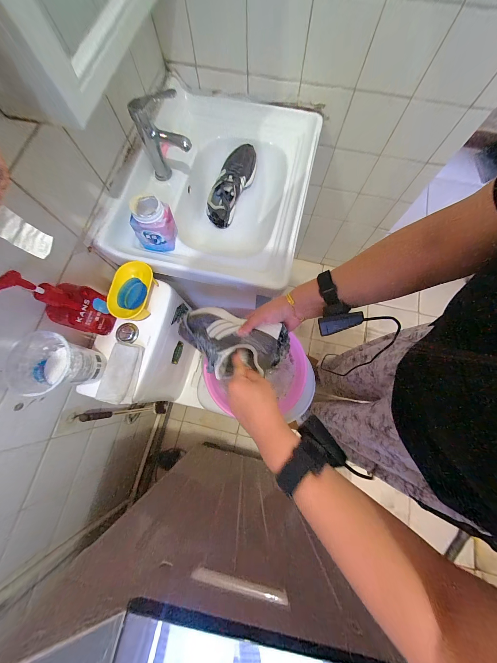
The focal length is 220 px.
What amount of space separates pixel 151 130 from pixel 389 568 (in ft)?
2.908

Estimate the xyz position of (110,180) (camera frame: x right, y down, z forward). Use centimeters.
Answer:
(-35.4, -38.7, 56.9)

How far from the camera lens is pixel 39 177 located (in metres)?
0.421

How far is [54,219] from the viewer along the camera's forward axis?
459 millimetres

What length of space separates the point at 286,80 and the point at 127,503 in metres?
1.643

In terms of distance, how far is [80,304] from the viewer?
1.564 feet

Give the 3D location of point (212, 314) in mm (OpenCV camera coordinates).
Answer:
(-75, -37, 470)

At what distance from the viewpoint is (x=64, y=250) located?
0.486 metres

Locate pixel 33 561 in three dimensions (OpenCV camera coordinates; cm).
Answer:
(-58.1, 62.0, 60.0)

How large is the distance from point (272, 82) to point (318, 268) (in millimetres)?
1012

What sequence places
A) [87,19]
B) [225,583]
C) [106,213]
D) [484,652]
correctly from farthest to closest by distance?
[87,19] > [106,213] > [225,583] > [484,652]

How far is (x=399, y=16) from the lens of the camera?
490mm

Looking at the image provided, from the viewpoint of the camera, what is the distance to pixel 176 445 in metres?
1.198

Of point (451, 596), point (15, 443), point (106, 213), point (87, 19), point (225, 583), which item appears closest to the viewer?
point (451, 596)

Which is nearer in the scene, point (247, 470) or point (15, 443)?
point (15, 443)

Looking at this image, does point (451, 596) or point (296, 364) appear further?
point (296, 364)

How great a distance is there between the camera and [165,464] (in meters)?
1.149

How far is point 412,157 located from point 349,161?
0.207 m

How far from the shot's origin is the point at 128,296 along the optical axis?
0.555m

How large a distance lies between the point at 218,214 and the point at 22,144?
46.6 cm

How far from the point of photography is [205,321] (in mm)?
464

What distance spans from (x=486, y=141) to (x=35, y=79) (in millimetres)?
2515

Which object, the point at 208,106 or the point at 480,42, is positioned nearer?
the point at 480,42
